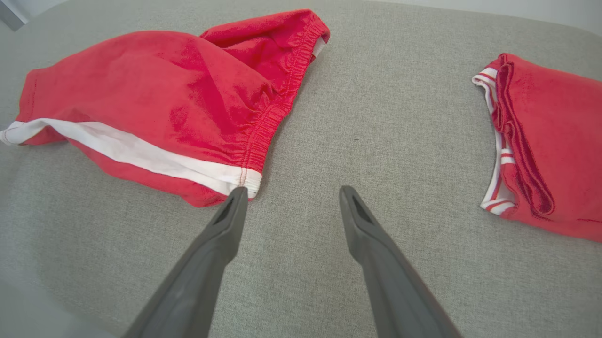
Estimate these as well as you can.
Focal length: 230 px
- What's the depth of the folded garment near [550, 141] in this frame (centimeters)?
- Around 16.9 cm.
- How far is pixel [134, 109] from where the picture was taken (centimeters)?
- Around 18.5 cm.
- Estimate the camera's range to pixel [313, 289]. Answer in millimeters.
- Around 166 mm.
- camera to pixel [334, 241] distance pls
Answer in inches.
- Around 6.9 in.
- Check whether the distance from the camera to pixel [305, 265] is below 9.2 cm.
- Nope.
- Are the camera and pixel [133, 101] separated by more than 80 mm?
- Yep.
